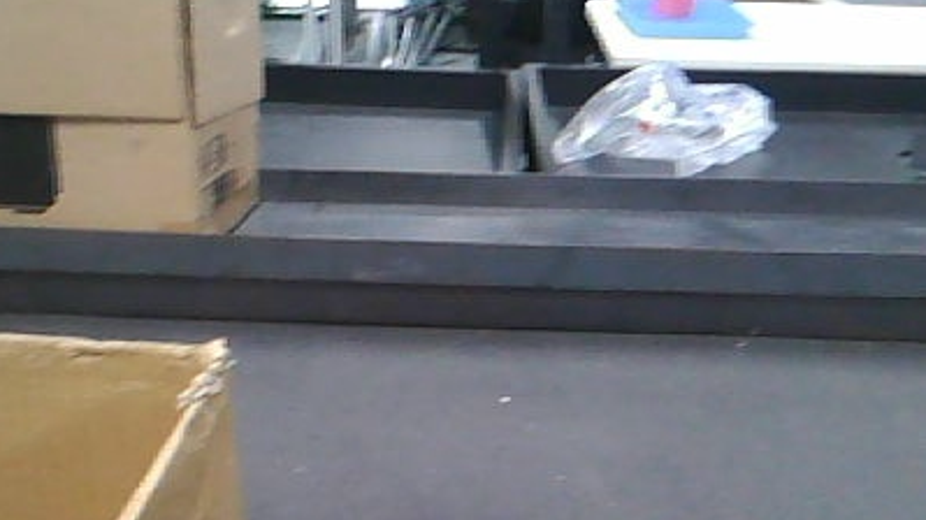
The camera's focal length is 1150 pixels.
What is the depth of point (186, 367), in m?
0.477
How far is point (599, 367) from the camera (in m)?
0.870
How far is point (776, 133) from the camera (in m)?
1.735
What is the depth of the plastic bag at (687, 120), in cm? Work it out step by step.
Actual size ~ 26.4 cm
Opposite edges: (583, 109), (774, 130)
Size in the image = sqrt((774 - 583)**2 + (130 - 109)**2) = 192 px
Depth = focal length * actual size / size in the image = 1150 * 26.4 / 192 = 158.1 cm
